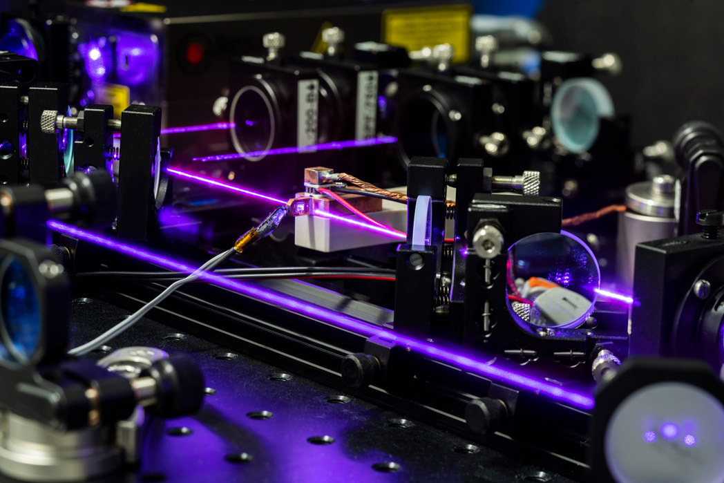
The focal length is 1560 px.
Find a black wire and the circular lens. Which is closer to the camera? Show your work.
Black wire: at (238, 273), depth ~ 42.1 cm
Circular lens: at (552, 280), depth ~ 37.6 cm
Comparison: 37.6 < 42.1
Answer: circular lens
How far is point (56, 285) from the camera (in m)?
0.31
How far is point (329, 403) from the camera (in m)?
0.39
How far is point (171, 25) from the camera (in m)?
0.60
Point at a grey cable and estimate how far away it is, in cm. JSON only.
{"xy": [149, 306], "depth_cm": 38.8}
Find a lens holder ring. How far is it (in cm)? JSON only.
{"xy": [439, 109], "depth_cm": 55.9}
